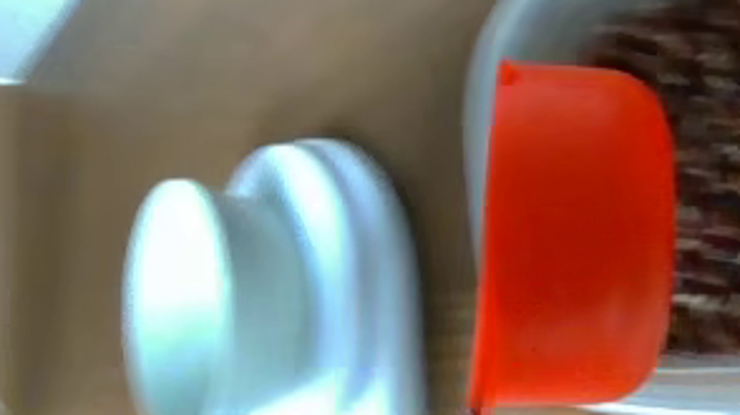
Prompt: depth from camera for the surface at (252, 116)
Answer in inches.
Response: The depth is 20.9in.

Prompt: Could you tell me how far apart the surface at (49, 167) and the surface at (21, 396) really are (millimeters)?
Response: My estimate is 284mm.

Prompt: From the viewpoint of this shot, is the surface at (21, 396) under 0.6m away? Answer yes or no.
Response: No

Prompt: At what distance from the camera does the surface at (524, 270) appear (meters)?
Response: 0.094m.

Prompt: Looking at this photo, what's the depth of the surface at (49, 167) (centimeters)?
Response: Estimated at 98.1cm.

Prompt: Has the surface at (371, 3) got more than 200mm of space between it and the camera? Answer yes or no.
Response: Yes

